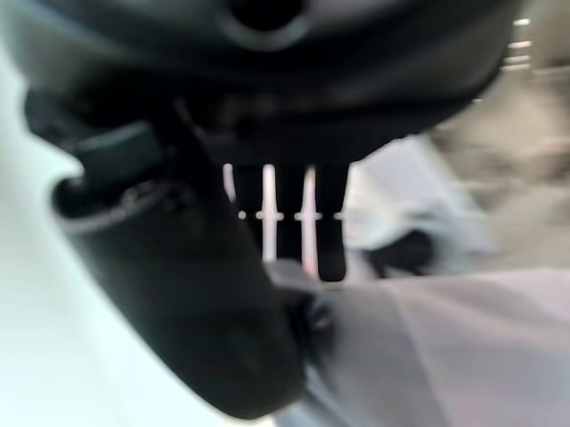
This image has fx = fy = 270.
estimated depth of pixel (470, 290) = 95mm
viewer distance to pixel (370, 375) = 83mm
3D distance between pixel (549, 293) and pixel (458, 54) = 93mm
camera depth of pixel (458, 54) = 51mm
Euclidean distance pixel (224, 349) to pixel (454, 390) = 65mm
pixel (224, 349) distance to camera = 70mm
